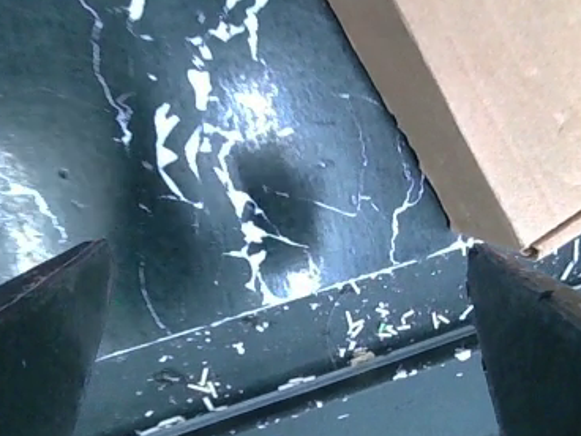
Say the depth of the spot at pixel 504,101.
=> From where the picture was taken, the spot at pixel 504,101 is about 19 centimeters away.
Estimate depth: the spot at pixel 262,166.
=> The picture puts the spot at pixel 262,166 at a depth of 23 centimeters.
Estimate how far from the lens the spot at pixel 119,32 is.
=> The range from the camera to the spot at pixel 119,32 is 22 centimeters.
Depth of the spot at pixel 526,281 from the viewer?
=> The spot at pixel 526,281 is at a depth of 12 centimeters.
Not the pixel distance, the real one: how far is the spot at pixel 262,166 from the spot at pixel 504,101?
=> The 3D distance between the spot at pixel 262,166 and the spot at pixel 504,101 comes to 9 centimeters.
For this image, determine the depth of the spot at pixel 187,370.
=> Along the camera's viewing axis, the spot at pixel 187,370 is 25 centimeters out.
Depth of the spot at pixel 414,100 from the viewer?
=> Relative to the camera, the spot at pixel 414,100 sits at a depth of 21 centimeters.
distance camera the spot at pixel 18,258
=> Seen from the camera, the spot at pixel 18,258 lies at a depth of 22 centimeters.
